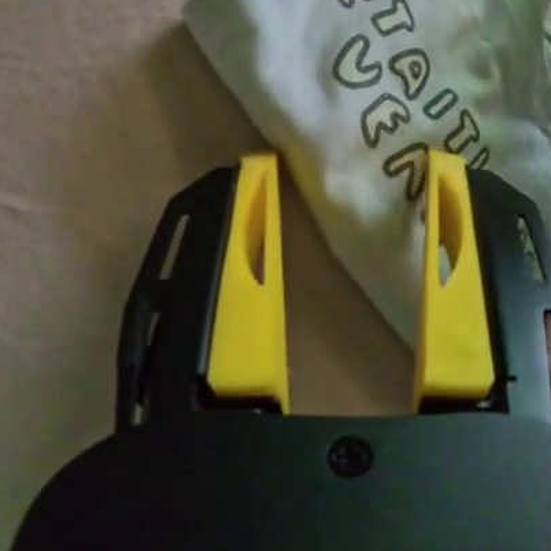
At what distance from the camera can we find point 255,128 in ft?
0.51

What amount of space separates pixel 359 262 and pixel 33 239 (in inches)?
5.44

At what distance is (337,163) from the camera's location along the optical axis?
0.484ft

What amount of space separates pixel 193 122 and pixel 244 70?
0.03 metres

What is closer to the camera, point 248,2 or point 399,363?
point 248,2

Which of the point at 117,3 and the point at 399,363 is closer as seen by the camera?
the point at 117,3

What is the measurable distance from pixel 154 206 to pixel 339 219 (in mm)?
76

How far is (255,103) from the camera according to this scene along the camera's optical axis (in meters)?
0.14

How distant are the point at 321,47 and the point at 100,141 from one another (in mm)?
98

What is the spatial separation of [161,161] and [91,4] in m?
0.08

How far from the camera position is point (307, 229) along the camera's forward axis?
0.549 ft

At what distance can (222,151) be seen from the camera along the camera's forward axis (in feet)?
0.51

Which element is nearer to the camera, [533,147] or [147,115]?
[147,115]

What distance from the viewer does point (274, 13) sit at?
12.6cm

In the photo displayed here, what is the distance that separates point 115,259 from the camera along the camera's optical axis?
15.5 cm

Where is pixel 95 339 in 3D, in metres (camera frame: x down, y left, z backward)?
(0.030, 0.076, -0.161)

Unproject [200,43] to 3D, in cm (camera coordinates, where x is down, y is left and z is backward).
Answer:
(-8.9, 3.3, -13.4)

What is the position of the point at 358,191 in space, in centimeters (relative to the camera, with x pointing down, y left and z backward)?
(-3.4, -3.4, -15.2)

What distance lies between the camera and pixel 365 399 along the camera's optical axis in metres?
0.20

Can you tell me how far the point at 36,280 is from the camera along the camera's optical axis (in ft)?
0.49

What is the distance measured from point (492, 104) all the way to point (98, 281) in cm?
21.8
